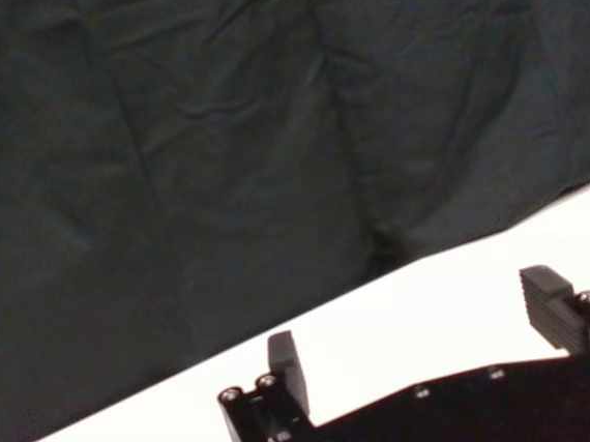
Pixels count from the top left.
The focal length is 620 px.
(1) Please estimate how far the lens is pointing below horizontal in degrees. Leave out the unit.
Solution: 16
